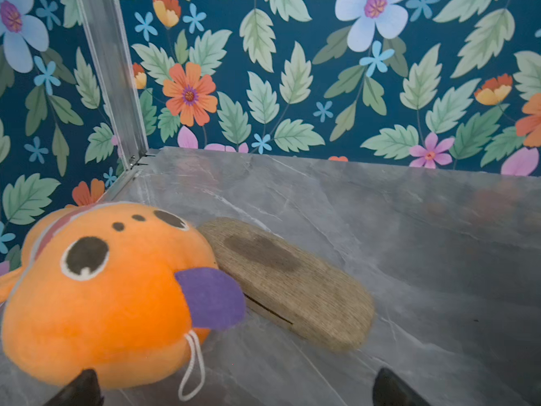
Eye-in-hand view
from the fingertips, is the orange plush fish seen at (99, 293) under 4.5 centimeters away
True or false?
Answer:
False
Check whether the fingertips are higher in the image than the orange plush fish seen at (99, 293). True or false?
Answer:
False
